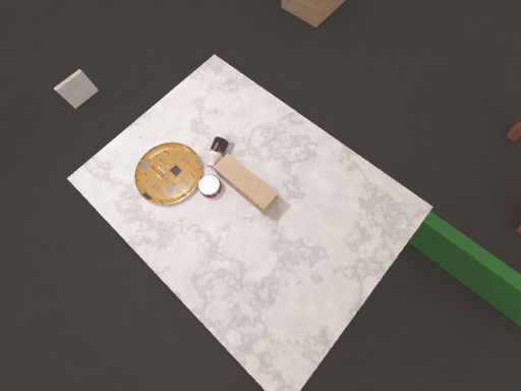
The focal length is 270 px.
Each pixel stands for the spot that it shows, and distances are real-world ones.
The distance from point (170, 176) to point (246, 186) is 12.8 inches.
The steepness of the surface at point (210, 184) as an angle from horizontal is 0 deg.
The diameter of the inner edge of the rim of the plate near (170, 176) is 10.1 inches.
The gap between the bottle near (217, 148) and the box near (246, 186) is 0.6 inches.
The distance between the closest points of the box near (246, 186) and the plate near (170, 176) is 2.3 inches.
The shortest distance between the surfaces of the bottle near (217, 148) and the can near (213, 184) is 1.2 inches.
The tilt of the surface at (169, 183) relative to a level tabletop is 0 deg.
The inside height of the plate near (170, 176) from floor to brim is 0.6 inches.
